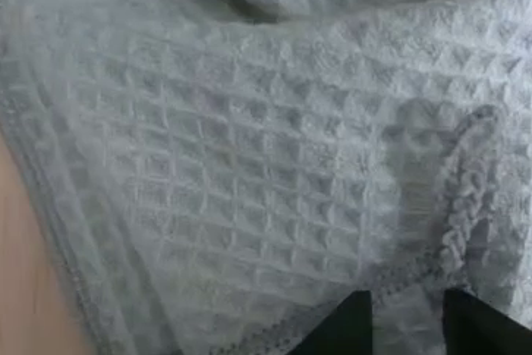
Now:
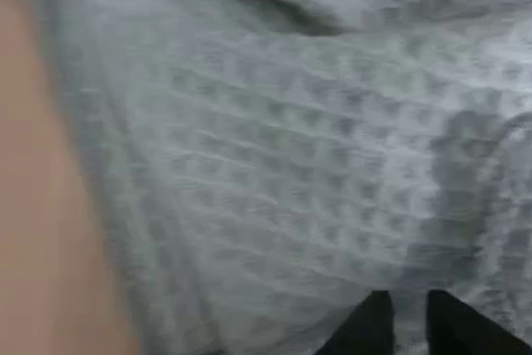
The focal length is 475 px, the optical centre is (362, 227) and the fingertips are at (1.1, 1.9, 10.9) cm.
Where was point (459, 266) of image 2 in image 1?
[423, 261]
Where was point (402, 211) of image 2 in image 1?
[357, 205]
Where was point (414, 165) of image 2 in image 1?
[365, 156]
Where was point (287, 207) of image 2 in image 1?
[241, 202]
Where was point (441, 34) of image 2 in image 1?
[386, 19]
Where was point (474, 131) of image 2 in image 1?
[426, 120]
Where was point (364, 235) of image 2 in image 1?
[320, 230]
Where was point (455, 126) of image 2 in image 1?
[405, 115]
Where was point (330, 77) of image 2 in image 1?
[272, 66]
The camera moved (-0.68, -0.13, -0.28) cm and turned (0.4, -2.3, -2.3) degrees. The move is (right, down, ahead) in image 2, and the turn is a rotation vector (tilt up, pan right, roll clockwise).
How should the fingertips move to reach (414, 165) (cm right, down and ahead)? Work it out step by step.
Same point in image 1: (365, 156)
Lens distortion: small
Corrected for the turn = (365, 156) rotated by (-0.4, 2.3, 2.3) degrees = (387, 160)
Parallax in x = 387 - 414 = -27 px
Pixels from centre = 387 - 362 = 25 px
Depth = (focal length · move right - pixels from centre · move ahead) / parallax = (475 · (-0.68) - 25 · (-0.28)) / (-27) = (-323 - (-7)) / (-27) = -316 / (-27) = 11.7 cm
Right of the camera = (x - centre x) · depth / focal length = (414 - 362) · 11.7 / 475 = 1.3 cm
Down from the camera = (y - centre y) · depth / focal length = (165 - 227) · 11.7 / 475 = -1.5 cm
Offset = (right, down, depth) - fingertips = (1.3, -1.5, 11.7) - (1.1, 1.9, 10.9) = (0.2, -3.4, 0.8) cm
If I closed now, would that point be between the fingertips? no
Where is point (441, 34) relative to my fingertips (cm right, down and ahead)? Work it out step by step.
Same point in image 1: (386, 19)
Lens distortion: small
Corrected for the turn = (386, 19) rotated by (-0.4, 2.3, 2.3) degrees = (413, 24)
Parallax in x = 413 - 441 = -28 px
Pixels from centre = 413 - 362 = 51 px
Depth = (focal length · move right - pixels from centre · move ahead) / parallax = (475 · (-0.68) - 51 · (-0.28)) / (-28) = (-323 - (-14.28)) / (-28) = -308.72 / (-28) = 11.0 cm
Right of the camera = (x - centre x) · depth / focal length = (441 - 362) · 11.0 / 475 = 1.8 cm
Down from the camera = (y - centre y) · depth / focal length = (34 - 227) · 11.0 / 475 = -4.5 cm
Offset = (right, down, depth) - fingertips = (1.8, -4.5, 11.0) - (1.1, 1.9, 10.9) = (0.7, -6.4, 0.1) cm
If I closed now, would that point be between the fingertips? no
